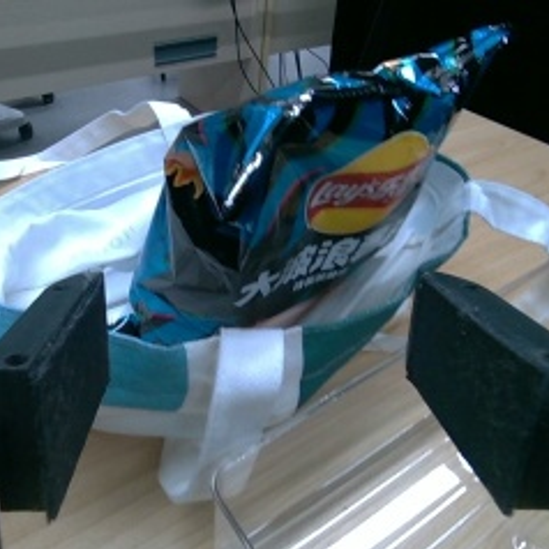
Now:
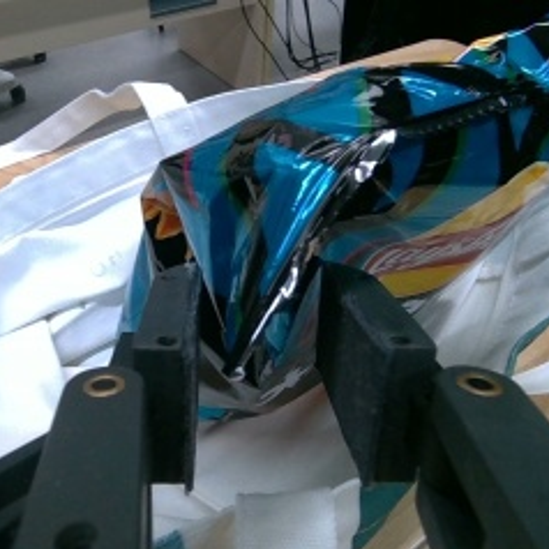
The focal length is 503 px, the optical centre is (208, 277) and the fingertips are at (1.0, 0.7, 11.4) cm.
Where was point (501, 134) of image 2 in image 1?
[386, 110]
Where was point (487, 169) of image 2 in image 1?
[376, 130]
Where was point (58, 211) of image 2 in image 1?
[86, 196]
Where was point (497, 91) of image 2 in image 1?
[379, 83]
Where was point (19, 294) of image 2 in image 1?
[53, 257]
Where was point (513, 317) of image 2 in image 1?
[426, 261]
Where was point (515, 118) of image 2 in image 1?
[395, 102]
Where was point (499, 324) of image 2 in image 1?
[417, 270]
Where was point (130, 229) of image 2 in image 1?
[142, 211]
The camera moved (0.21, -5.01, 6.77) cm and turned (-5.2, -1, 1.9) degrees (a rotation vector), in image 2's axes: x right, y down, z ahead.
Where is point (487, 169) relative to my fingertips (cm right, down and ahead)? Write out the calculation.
Same point in image 1: (376, 130)
Lens distortion: small
Without the rotation = (376, 130) rotated by (5.2, 1, -1.9) degrees = (385, 72)
Disparity in x = 385 - 487 = -102 px
Pixels from centre = 385 - 208 = 177 px
Depth = (focal length * move right - pixels from centre * move ahead) / disparity = (503 * 0.21 - 177 * 6.77) / (-102) = (105.63 - 1198.29) / (-102) = -1092.66 / (-102) = 10.7 cm
Right of the camera = (x - centre x) * depth / focal length = (487 - 208) * 10.7 / 503 = 5.9 cm
Down from the camera = (y - centre y) * depth / focal length = (169 - 277) * 10.7 / 503 = -2.3 cm
From the fingertips = (right, down, depth) - fingertips = (5.9, -2.3, 10.7) - (1.0, 0.7, 11.4) = (4.9, -3.0, -0.7) cm
Between the fingers? no
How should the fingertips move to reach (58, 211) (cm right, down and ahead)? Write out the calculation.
Same point in image 1: (86, 196)
Lens distortion: small
Without the rotation = (86, 196) rotated by (5.2, 1, -1.9) degrees = (90, 153)
Disparity in y = 153 - 211 = -58 px
Pixels from centre = 153 - 277 = -124 px
Depth = (focal length * move down - pixels from centre * move ahead) / disparity = (503 * (-5.01) - (-124) * 6.77) / (-58) = (-2520.03 - (-839.48)) / (-58) = -1680.55 / (-58) = 29.0 cm
Right of the camera = (x - centre x) * depth / focal length = (58 - 208) * 29.0 / 503 = -8.6 cm
Down from the camera = (y - centre y) * depth / focal length = (211 - 277) * 29.0 / 503 = -3.8 cm
From the fingertips = (right, down, depth) - fingertips = (-8.6, -3.8, 29.0) - (1.0, 0.7, 11.4) = (-9.6, -4.5, 17.6) cm
Between the fingers? no
